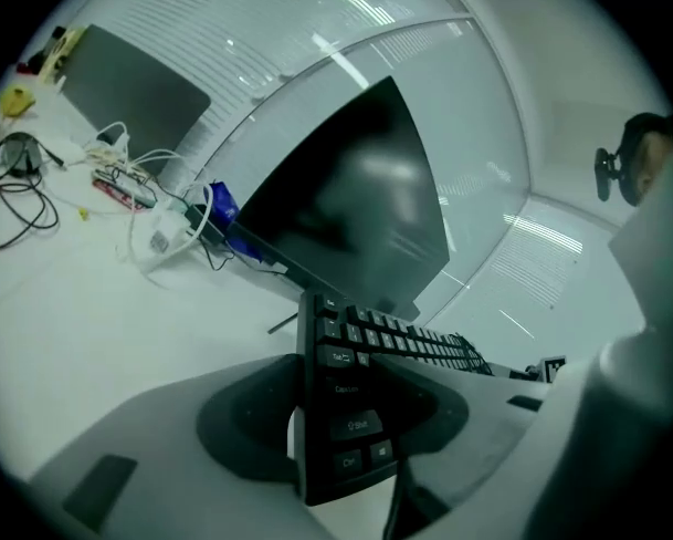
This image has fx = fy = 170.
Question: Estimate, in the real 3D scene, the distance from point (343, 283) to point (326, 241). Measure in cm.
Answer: 11.5 cm

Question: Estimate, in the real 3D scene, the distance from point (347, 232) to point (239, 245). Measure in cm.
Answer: 22.8 cm

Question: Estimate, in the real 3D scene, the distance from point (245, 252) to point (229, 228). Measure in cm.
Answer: 14.9 cm

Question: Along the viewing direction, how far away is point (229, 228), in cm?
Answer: 20.6 cm

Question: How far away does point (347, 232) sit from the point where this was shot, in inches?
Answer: 12.0 in

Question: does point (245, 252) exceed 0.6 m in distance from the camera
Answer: no

